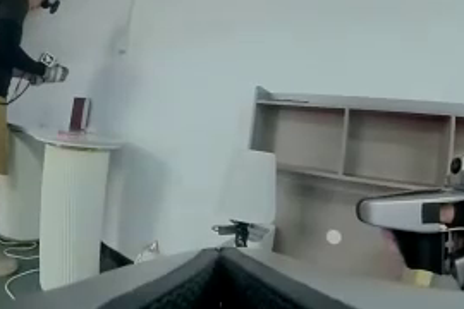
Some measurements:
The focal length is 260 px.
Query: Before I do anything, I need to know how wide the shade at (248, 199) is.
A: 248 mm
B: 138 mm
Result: B: 138 mm
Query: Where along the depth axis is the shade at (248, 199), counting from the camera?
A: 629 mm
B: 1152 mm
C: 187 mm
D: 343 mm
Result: A: 629 mm
